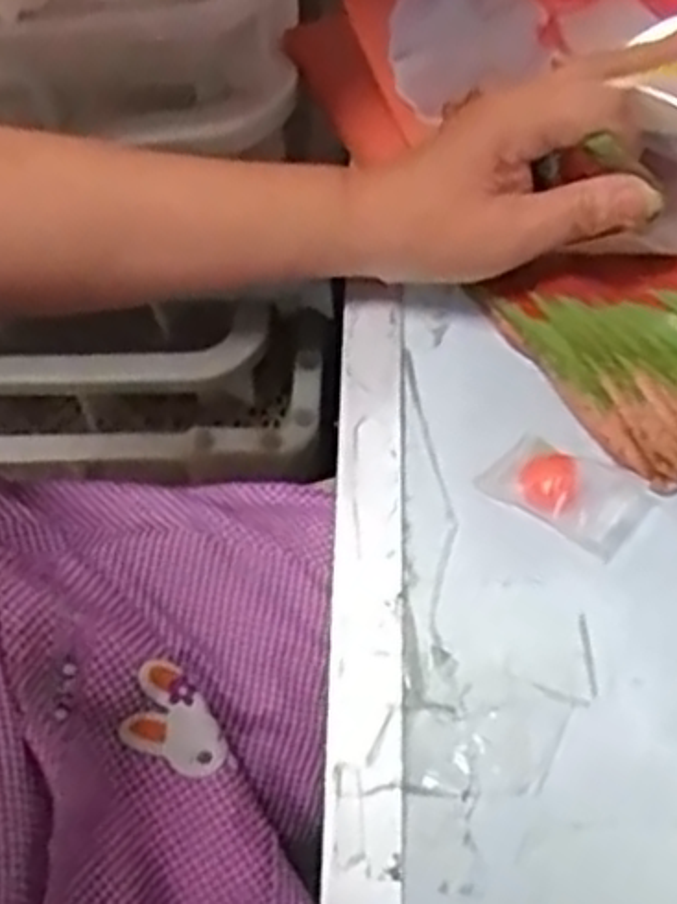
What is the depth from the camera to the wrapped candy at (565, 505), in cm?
41.3
